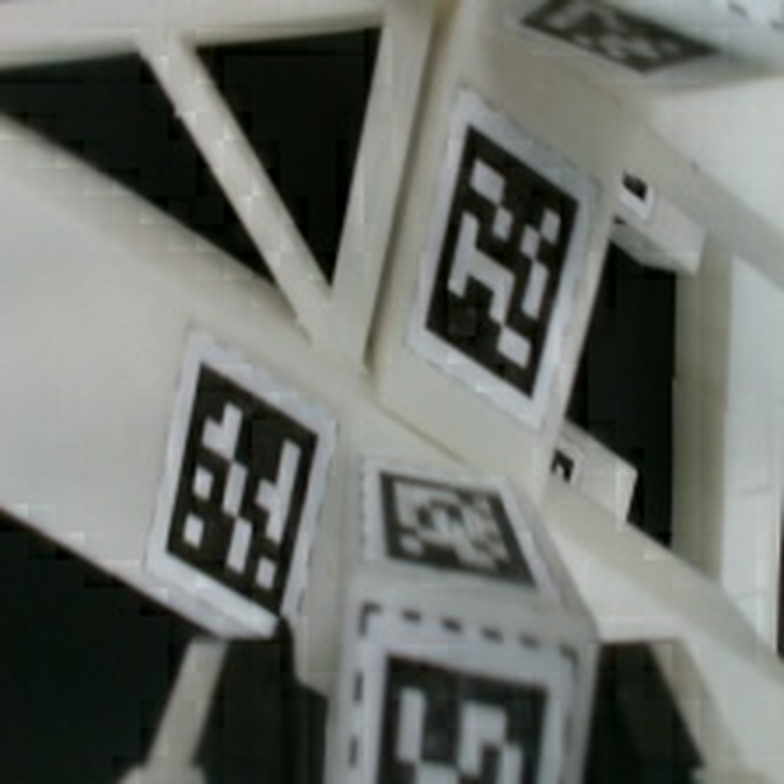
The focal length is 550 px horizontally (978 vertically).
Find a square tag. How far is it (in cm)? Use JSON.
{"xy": [250, 460], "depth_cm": 9.3}
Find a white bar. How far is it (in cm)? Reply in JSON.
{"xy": [190, 85], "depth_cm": 9.0}
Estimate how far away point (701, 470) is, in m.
0.191
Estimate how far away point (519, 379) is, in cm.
9.3
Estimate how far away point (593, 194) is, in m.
0.091
